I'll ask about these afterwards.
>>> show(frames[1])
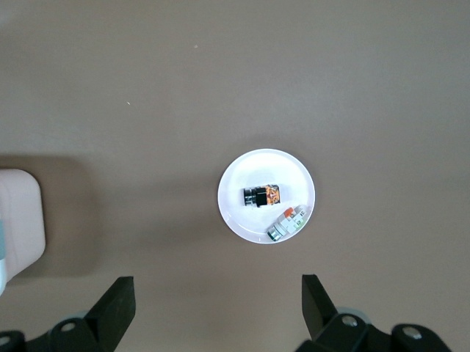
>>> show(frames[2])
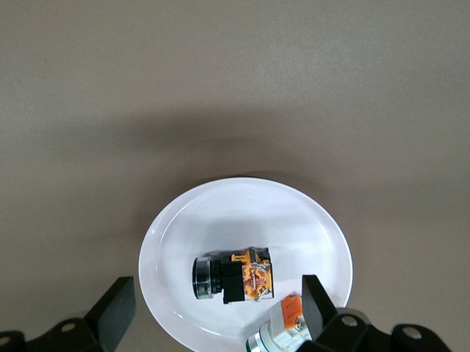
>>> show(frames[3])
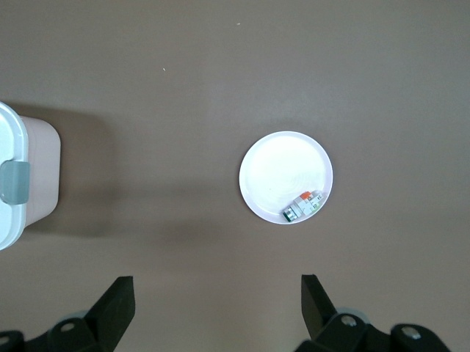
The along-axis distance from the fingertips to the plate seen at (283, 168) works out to 17 inches.
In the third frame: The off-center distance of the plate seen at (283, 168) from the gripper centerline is 4 inches to the right.
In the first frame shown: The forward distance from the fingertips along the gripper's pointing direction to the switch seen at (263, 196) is 15 inches.
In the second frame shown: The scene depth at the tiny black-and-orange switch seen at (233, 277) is 10 inches.
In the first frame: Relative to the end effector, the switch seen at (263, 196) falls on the right.
